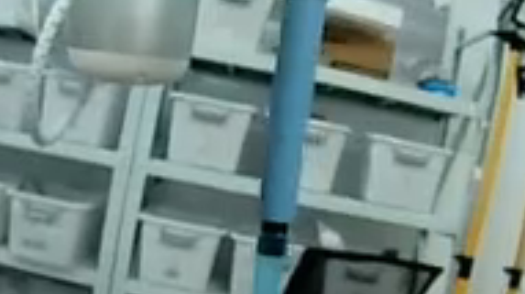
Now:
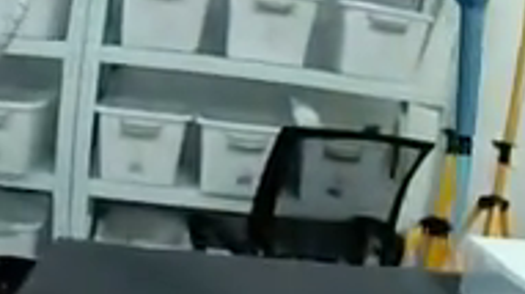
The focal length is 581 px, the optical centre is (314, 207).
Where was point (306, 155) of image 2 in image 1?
[329, 274]
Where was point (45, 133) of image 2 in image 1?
[91, 233]
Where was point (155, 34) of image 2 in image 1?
[198, 153]
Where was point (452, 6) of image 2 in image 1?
[470, 139]
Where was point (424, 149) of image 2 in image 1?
[436, 272]
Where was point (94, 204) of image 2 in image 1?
out of view
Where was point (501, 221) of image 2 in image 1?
out of view
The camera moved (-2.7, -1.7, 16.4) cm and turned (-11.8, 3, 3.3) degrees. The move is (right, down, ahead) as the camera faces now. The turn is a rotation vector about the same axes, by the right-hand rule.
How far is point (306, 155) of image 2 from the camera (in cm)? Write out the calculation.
Same point in image 1: (329, 274)
Lens distortion: small
Without the rotation = (329, 274) rotated by (11.8, -3, -3.3) degrees = (299, 154)
Parallax in x = 299 - 306 = -7 px, too small to triangulate
Estimated depth ≈ 130.3 cm
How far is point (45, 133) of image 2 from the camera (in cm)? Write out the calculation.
Same point in image 1: (91, 233)
Lens distortion: too large to triangulate
Estimated depth ≈ 172.6 cm
